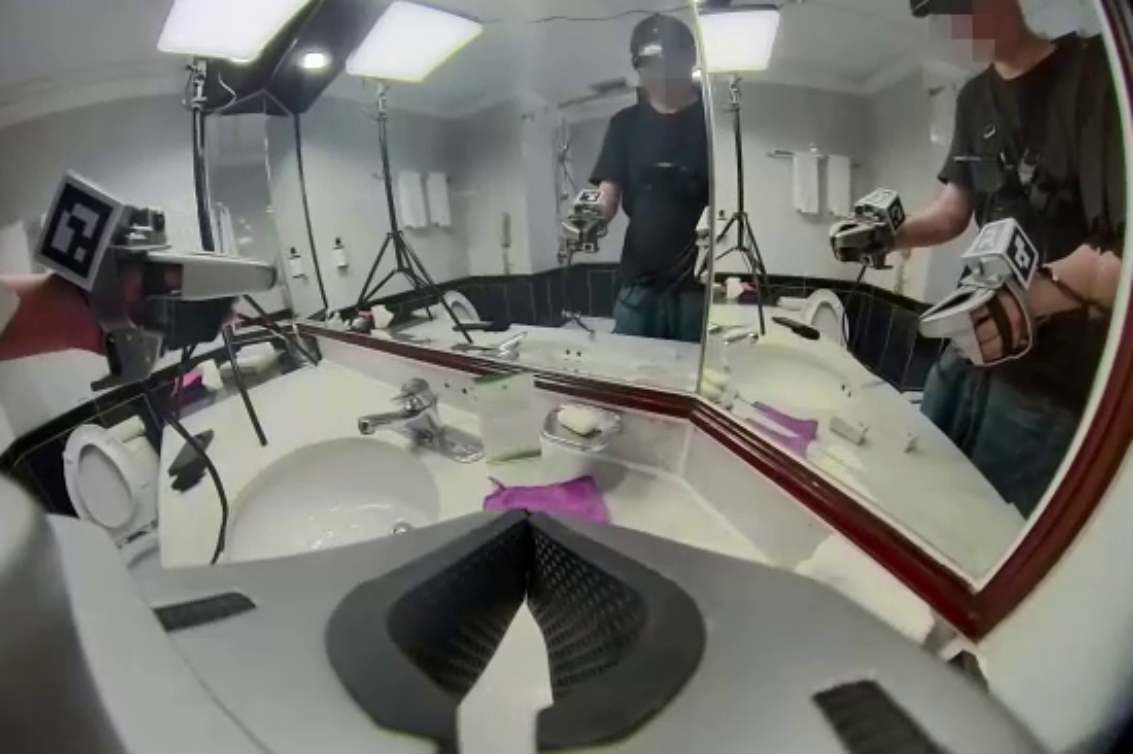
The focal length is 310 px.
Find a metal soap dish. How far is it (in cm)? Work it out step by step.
Position in the image: (606, 421)
Opposite edges: (547, 418), (617, 435)
Apparent span = √((617 − 547)² + (435 − 418)²) = 72 px
Physical span ≈ 10.4 cm
Depth = focal length × physical span ÷ apparent span = 310 × 10.4 ÷ 72 = 44.8 cm
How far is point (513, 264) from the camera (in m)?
2.176
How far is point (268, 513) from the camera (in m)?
0.422
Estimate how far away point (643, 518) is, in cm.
35.5
